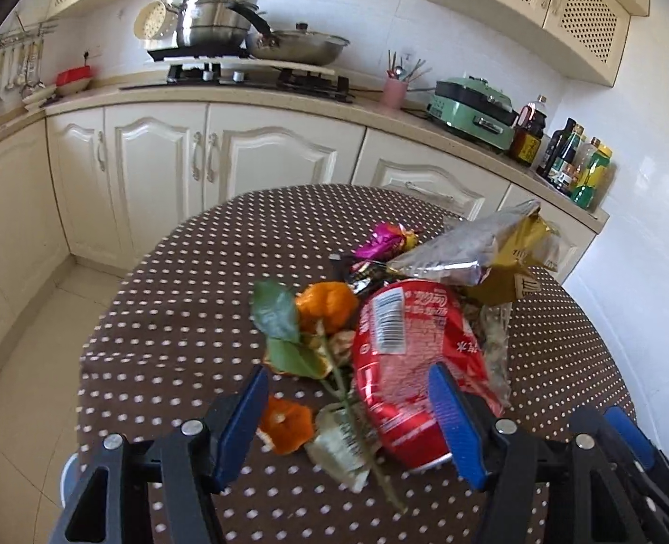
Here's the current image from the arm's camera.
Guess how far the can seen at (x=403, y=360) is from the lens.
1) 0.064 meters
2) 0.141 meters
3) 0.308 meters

2

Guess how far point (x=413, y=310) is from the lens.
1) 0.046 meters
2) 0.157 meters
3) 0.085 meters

2

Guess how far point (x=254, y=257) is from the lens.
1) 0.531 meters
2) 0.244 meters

2

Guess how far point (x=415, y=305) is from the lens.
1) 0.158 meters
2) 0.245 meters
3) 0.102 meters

1

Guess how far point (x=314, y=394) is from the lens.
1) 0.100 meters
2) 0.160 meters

2

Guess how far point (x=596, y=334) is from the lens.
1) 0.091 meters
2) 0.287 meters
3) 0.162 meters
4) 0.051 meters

2

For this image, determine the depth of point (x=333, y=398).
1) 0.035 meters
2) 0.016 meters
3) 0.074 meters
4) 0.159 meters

4

